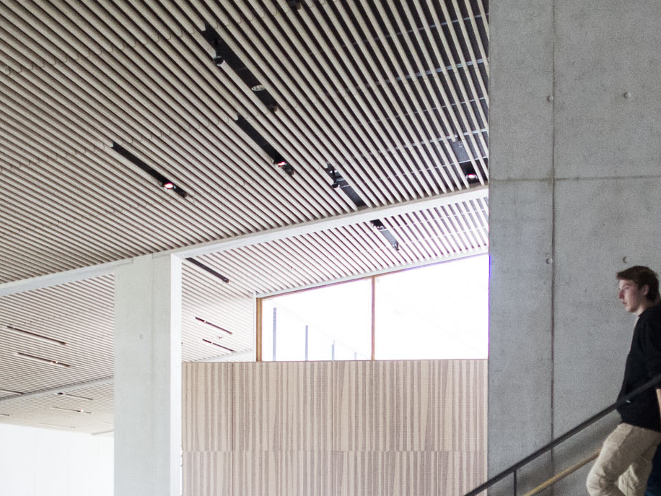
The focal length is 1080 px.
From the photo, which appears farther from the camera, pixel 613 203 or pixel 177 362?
pixel 177 362

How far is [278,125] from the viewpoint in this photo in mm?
10518

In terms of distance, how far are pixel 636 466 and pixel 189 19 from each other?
5.35 m

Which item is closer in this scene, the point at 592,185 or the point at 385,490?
the point at 592,185

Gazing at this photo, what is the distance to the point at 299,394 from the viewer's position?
1473cm

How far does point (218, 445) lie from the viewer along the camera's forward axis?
1489 cm

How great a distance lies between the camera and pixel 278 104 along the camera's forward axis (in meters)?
10.1

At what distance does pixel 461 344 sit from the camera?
49.1 feet

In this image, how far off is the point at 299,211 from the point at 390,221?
1.45 m

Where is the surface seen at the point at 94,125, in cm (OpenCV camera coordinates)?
(-203, -104, 989)

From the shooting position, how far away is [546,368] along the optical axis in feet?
18.0

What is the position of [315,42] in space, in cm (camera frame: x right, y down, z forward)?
(-10, -163, 903)

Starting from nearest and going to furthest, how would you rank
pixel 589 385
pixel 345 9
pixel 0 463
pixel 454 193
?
1. pixel 589 385
2. pixel 345 9
3. pixel 454 193
4. pixel 0 463

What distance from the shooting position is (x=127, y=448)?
14.0 meters

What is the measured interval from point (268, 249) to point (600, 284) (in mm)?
9457

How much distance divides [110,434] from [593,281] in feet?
95.6

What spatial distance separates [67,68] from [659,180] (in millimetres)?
5098

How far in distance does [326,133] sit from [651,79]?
18.3 ft

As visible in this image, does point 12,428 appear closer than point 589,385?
No

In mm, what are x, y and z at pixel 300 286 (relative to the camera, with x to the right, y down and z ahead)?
(-437, 601, 16611)

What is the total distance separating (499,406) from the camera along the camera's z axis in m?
5.49

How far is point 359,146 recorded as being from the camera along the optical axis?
11.4 m

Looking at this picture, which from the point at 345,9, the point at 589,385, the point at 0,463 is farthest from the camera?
the point at 0,463
